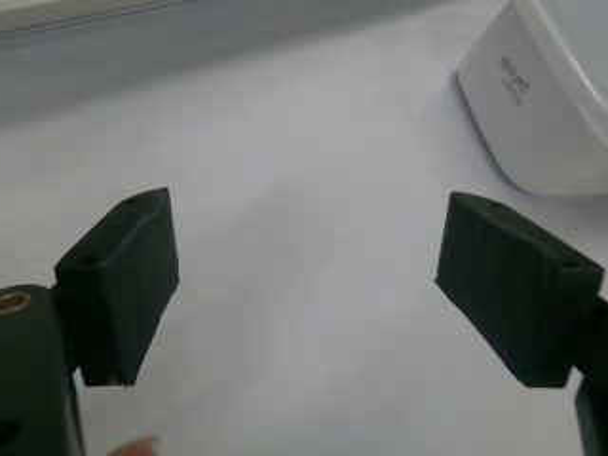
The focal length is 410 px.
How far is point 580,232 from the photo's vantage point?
24.6 centimetres

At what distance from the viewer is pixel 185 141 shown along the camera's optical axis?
180mm

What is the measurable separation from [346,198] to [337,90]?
6.9cm

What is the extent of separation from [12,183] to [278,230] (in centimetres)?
10.3

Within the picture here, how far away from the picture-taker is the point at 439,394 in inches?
6.69

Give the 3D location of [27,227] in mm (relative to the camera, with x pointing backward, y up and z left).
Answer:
(-141, 0, 99)

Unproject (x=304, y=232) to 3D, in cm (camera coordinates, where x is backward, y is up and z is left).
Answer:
(-18.1, -0.2, 0.0)

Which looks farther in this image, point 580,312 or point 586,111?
point 586,111

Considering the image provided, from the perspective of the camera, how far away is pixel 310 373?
15.5cm

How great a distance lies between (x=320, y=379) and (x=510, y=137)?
6.66 inches

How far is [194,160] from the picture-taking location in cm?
17.8

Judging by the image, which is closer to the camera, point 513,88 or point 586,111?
point 586,111

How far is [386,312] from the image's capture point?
0.583 ft

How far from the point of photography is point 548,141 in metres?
0.211

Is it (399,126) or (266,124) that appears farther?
(399,126)

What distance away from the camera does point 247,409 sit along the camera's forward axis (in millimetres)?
141

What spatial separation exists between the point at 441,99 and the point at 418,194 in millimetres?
78
